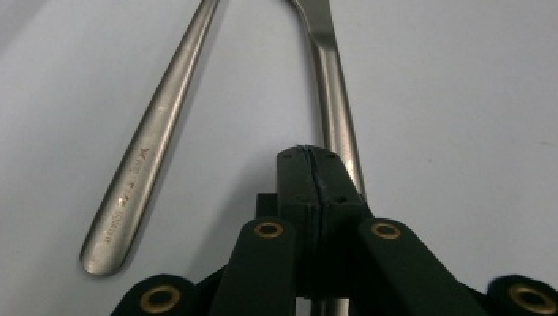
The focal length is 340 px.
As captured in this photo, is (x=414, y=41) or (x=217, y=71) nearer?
(x=217, y=71)

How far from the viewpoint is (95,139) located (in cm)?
11.2

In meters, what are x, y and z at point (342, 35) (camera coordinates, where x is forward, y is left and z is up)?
(0.144, -0.027, 0.052)

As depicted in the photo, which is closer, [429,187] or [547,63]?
[429,187]

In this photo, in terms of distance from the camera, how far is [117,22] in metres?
0.129

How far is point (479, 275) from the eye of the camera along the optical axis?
0.115m

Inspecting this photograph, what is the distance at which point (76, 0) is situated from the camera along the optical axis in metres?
0.130

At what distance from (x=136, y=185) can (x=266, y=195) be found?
45 mm

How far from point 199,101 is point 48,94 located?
5.1 centimetres

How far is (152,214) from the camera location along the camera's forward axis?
0.347 ft

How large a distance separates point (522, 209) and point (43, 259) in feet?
0.527

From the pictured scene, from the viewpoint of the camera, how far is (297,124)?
0.411ft

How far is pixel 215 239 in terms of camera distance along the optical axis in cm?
10.6

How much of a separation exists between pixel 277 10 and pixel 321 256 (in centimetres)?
10.7

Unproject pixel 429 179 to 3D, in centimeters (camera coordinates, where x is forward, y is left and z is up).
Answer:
(12.5, -5.5, -0.8)

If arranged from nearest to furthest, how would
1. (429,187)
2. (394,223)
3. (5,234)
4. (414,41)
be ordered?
(394,223) → (5,234) → (429,187) → (414,41)

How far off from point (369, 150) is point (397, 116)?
0.020 metres

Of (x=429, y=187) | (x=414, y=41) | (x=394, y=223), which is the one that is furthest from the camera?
(x=414, y=41)

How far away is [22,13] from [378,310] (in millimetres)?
152

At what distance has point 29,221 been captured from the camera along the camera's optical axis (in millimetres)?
100

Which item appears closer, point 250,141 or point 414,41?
point 250,141

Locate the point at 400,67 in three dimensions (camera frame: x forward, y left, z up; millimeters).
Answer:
(142, -51, 38)

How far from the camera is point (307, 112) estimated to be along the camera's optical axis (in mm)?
127
